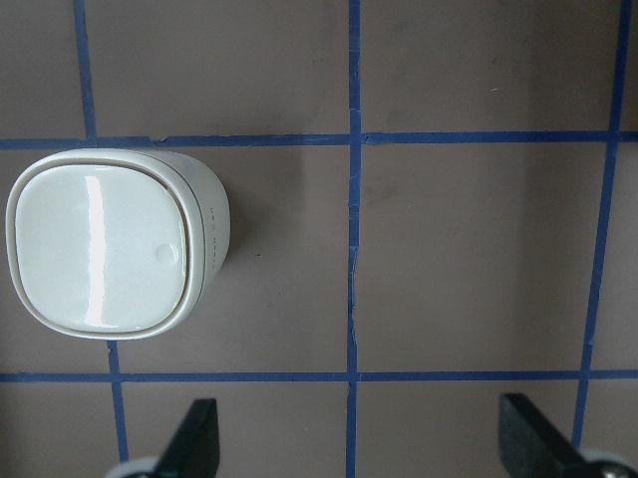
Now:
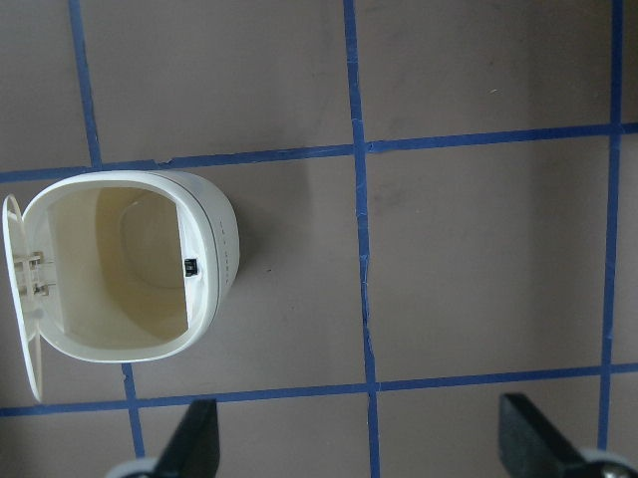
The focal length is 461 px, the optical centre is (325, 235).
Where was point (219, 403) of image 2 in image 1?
[202, 382]
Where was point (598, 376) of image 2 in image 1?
[577, 381]
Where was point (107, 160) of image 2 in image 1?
[102, 134]
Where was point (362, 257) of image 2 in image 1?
[351, 248]
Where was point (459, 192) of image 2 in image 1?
[452, 190]
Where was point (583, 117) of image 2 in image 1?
[582, 122]
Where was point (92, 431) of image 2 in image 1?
[74, 402]
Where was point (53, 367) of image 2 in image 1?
[39, 338]
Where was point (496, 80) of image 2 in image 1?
[498, 79]
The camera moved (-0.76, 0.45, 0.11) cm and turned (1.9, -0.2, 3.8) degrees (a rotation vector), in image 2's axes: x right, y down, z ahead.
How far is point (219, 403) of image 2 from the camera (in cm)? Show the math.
Same point in image 1: (202, 382)
Lens distortion: small
Corrected for the turn = (202, 382) rotated by (-1.9, 0.2, -3.8) degrees = (213, 407)
Parallax in x = 213 − 219 = -6 px, too small to triangulate
Depth by eye ≈ 47.2 cm
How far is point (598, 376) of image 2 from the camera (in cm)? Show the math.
Same point in image 1: (577, 381)
Lens distortion: small
Corrected for the turn = (577, 381) rotated by (-1.9, 0.2, -3.8) degrees = (592, 381)
Parallax in x = 592 − 598 = -6 px, too small to triangulate
Depth by eye ≈ 46.9 cm
